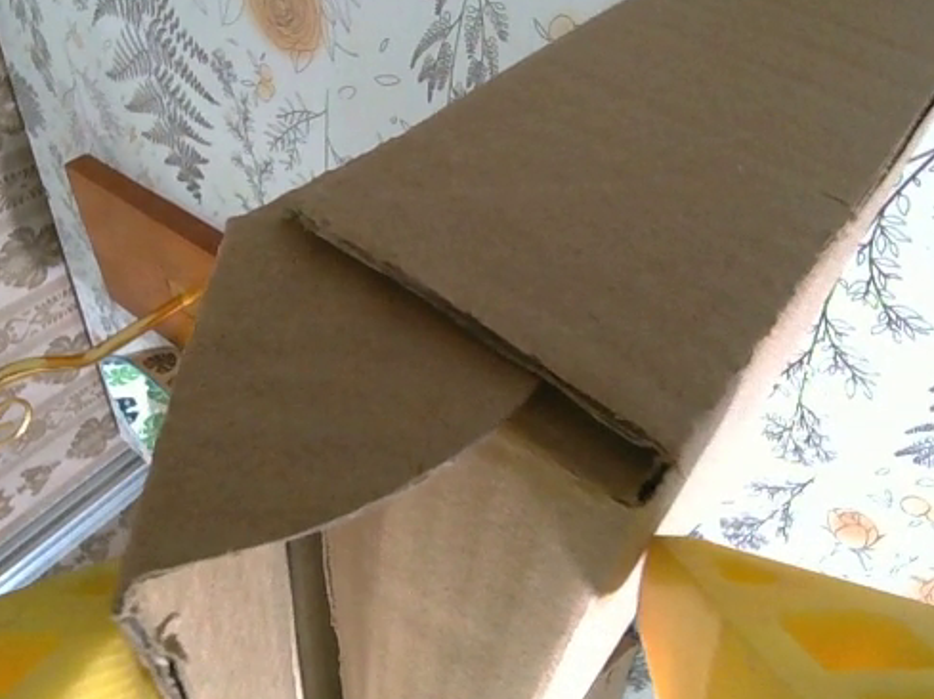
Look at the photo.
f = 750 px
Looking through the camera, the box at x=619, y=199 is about 95 mm away.
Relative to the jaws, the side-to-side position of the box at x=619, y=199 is 25 mm to the right.
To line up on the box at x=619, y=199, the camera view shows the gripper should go up.
